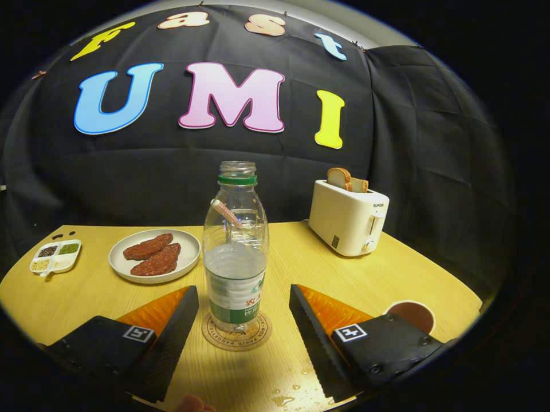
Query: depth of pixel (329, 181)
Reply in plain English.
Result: 48.5 centimetres.
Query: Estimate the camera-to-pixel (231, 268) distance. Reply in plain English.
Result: Roughly 14.3 centimetres from the viewpoint.
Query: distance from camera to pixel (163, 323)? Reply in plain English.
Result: It's roughly 7.2 centimetres from the lens.
